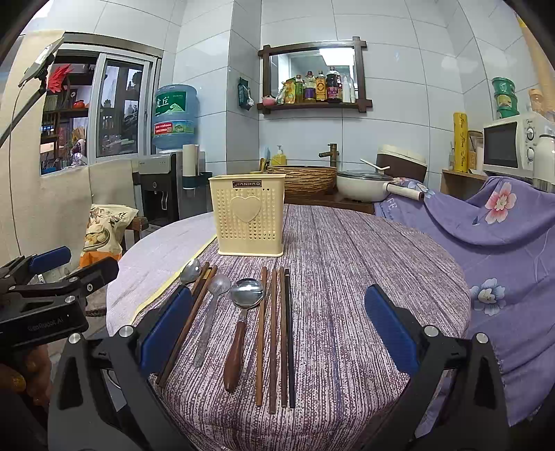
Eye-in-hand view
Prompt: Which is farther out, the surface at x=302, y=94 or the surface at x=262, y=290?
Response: The surface at x=302, y=94.

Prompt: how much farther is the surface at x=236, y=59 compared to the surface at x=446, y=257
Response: Around 66.5 centimeters.

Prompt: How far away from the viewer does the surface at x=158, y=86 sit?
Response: Around 106.2 centimeters.

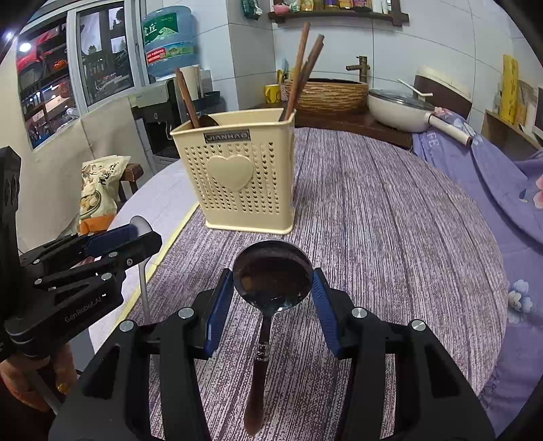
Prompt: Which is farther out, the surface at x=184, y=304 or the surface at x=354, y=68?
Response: The surface at x=354, y=68.

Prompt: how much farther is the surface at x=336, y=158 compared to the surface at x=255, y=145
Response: Around 24.7 centimeters.

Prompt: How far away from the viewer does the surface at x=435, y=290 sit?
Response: Around 18.8 centimeters.

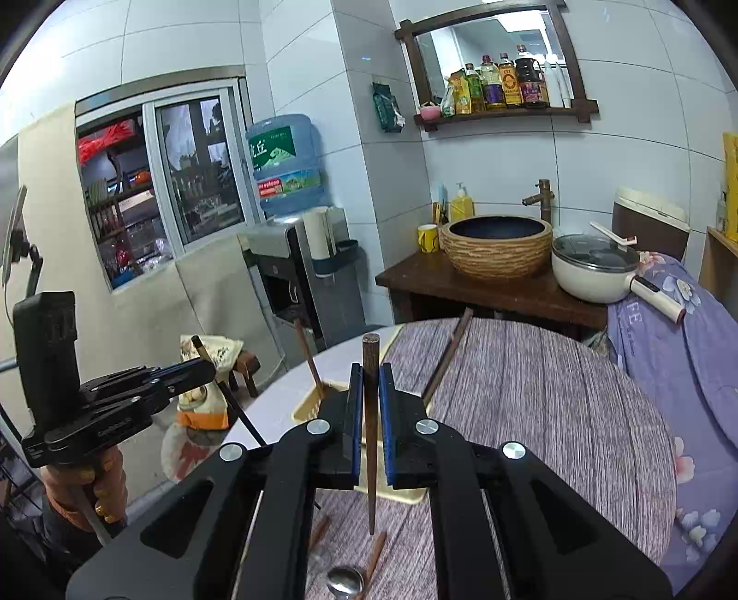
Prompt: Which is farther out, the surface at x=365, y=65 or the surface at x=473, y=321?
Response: The surface at x=365, y=65.

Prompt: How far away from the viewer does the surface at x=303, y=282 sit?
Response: Around 102.0 centimeters.

